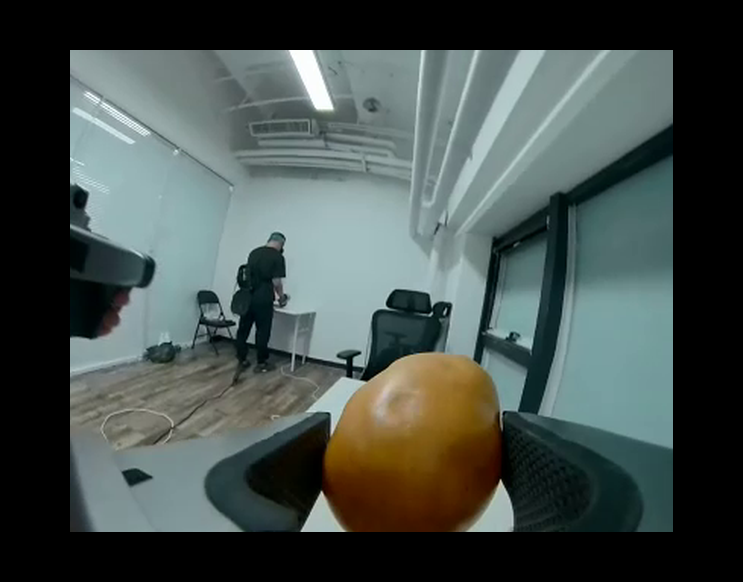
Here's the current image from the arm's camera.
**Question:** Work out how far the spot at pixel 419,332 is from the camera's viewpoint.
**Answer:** I'd estimate 1.62 m.

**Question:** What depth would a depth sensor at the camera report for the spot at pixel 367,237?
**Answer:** It's roughly 3.19 m from the lens.

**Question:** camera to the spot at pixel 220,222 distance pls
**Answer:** About 3.20 m.

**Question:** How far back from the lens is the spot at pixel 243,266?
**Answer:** 2.40 m.

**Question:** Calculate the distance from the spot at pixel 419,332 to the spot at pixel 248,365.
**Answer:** Somewhere around 2.27 m.

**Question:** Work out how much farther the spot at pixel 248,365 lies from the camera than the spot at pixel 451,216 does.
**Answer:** By about 0.52 m.

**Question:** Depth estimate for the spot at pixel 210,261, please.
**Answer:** Its depth is about 3.15 m.

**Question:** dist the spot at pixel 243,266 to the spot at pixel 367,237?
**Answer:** About 1.59 m.

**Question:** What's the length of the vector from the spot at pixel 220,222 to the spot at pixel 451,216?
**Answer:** I get 3.23 m.

